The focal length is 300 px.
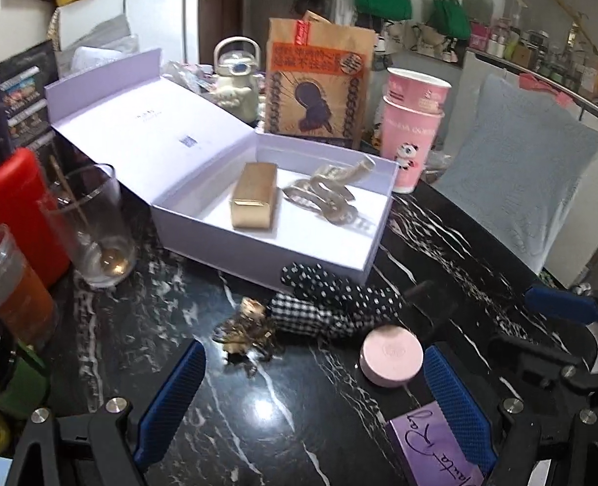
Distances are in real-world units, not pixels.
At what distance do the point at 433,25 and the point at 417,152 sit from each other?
93.03 inches

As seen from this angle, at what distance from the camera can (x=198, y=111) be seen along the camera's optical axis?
0.41m

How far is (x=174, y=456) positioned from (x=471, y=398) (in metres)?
0.20

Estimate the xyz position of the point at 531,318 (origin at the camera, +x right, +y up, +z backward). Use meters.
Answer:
(0.264, -0.083, -0.259)

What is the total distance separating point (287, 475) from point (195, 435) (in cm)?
7.3

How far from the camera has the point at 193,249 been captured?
0.30 metres

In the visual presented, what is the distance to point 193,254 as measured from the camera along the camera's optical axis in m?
0.31

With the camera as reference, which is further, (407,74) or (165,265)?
(407,74)

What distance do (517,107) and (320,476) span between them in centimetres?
100.6

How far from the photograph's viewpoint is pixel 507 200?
0.72 metres

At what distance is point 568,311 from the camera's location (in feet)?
0.42

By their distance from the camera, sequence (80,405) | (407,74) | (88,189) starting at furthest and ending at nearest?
1. (407,74)
2. (88,189)
3. (80,405)

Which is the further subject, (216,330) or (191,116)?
(191,116)

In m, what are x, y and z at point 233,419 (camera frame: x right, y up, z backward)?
(-0.050, -0.129, -0.190)

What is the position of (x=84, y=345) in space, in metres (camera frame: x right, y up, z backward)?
(-0.206, -0.094, -0.220)

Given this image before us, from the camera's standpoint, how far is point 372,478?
6.17 inches

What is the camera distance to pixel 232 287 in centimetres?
28.6

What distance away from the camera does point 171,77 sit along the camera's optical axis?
0.46 meters

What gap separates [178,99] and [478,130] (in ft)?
2.76

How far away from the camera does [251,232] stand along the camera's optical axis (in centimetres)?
34.3

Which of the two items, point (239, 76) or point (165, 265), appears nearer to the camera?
point (165, 265)

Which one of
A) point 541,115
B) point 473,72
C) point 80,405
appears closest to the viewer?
point 80,405

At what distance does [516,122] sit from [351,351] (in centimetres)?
87.8
